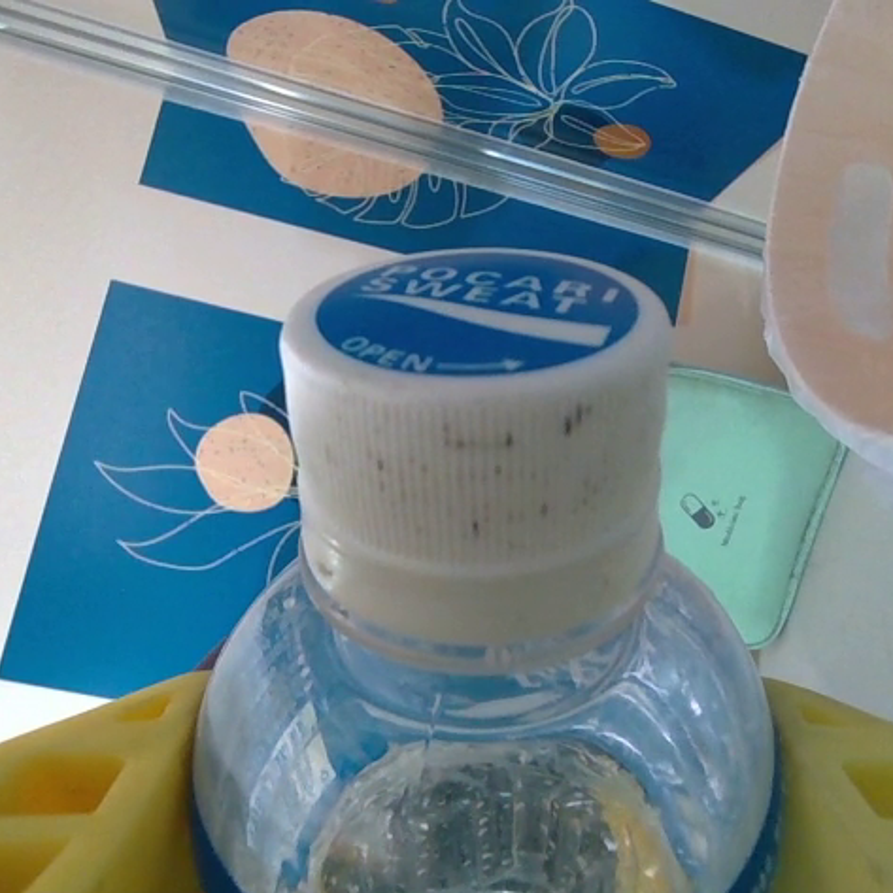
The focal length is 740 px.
2.3 centimeters wide hole, the cap pass or not
Reply YES or NO. NO
Distance from the cap near <476, 391> to the Pocari bottle near <486, 703>? Report lengths in cm. Round it. 3
